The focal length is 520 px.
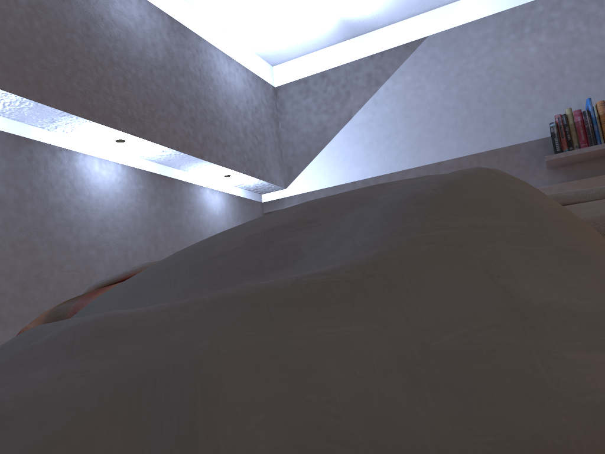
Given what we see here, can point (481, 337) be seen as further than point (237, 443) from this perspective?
Yes

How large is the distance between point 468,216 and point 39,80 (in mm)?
2263

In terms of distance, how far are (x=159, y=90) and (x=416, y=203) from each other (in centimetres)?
275

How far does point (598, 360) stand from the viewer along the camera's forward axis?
0.24 metres

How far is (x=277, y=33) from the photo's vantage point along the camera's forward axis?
372 cm

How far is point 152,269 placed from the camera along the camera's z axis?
16.5 inches

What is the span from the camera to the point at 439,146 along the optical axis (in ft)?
11.5

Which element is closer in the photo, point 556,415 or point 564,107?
point 556,415

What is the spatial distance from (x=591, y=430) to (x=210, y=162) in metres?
3.05

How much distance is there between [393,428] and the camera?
0.21 meters

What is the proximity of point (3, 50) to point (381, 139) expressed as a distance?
2406mm

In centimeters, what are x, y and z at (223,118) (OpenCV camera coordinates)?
(-51, -70, 338)

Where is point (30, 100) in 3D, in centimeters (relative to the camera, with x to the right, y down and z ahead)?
(-109, -51, 210)

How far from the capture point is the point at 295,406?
8.6 inches

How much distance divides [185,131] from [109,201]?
613 millimetres

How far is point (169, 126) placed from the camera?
2868mm

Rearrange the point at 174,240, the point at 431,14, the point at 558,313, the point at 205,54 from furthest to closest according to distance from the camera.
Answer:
the point at 431,14 > the point at 205,54 > the point at 174,240 > the point at 558,313

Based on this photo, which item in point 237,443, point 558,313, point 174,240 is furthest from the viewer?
point 174,240

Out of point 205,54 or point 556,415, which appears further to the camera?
point 205,54

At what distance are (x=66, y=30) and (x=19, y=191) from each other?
2.44 ft

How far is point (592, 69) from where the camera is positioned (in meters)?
3.15

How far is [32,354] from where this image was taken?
0.83 ft

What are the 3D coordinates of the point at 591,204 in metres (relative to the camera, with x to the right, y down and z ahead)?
(0.30, -0.02, 0.54)
